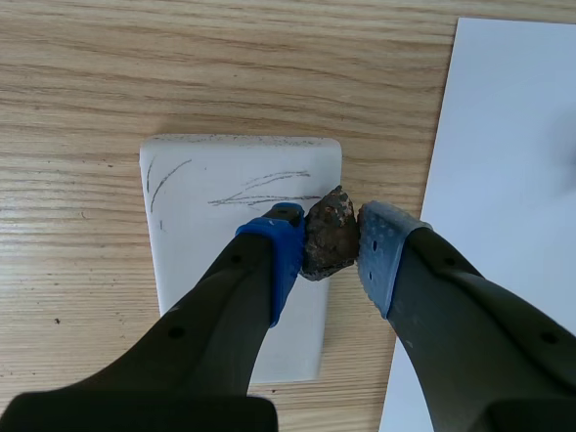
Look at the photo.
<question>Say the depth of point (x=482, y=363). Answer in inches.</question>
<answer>3.1 inches.</answer>
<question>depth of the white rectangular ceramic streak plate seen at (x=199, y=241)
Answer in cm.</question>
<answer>Depth: 12.3 centimeters.</answer>
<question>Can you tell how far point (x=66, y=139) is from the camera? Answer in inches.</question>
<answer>It's about 4.7 inches away.</answer>
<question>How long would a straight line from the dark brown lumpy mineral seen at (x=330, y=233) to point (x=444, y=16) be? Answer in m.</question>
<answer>It's about 0.076 meters.</answer>
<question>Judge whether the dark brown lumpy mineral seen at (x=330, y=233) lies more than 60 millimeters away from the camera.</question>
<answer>Yes.</answer>
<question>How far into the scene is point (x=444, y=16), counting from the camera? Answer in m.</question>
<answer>That's 0.113 meters.</answer>
